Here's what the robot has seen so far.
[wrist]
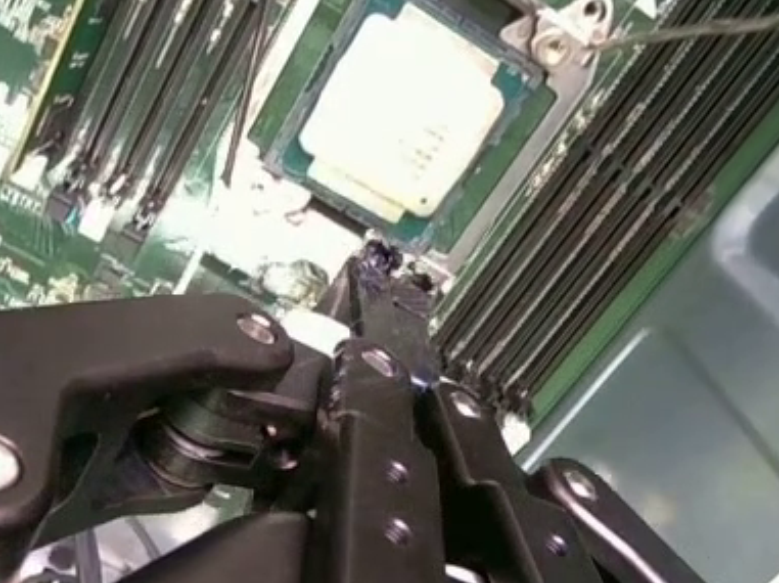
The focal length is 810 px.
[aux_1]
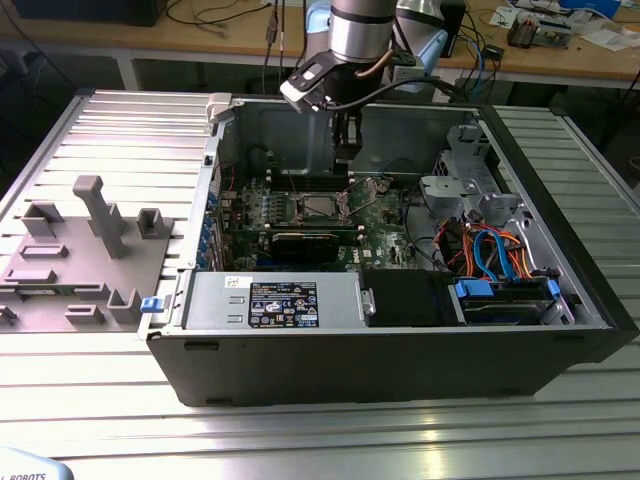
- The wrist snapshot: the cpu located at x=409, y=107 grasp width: 1.7 in.
